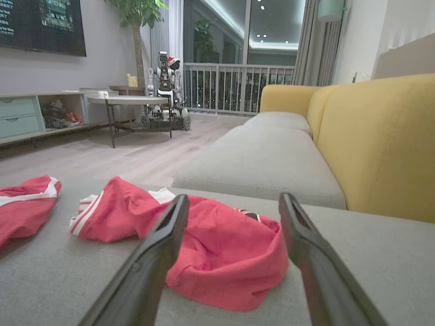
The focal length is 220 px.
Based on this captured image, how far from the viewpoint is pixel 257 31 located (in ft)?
12.561

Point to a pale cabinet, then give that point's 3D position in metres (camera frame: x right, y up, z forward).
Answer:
(7,117), at (-1.662, 0.361, 1.834)

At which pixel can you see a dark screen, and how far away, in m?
(12, 23), 1.974 m

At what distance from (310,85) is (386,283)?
145.97 inches

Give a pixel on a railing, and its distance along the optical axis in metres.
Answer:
(230, 85), 4.126 metres

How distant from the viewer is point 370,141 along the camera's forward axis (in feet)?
1.889

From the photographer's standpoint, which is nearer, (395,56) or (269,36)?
(395,56)

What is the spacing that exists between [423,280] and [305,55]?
3.750 meters

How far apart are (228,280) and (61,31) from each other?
3062mm

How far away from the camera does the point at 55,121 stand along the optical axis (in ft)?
7.527

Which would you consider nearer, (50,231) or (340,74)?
(50,231)

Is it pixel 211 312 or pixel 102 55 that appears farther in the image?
pixel 102 55

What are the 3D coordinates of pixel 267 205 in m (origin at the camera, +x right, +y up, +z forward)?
(0.109, -0.092, 0.471)

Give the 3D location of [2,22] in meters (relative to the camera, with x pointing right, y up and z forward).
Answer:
(-1.766, 1.152, 1.900)

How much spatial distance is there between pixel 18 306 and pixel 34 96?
233.9 cm

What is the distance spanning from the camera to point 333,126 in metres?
1.105

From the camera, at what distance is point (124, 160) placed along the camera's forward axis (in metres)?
1.912

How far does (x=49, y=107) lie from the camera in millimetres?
2356

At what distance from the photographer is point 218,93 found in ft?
13.827

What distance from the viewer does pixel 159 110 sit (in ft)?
10.544

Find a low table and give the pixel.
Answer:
(121,100)
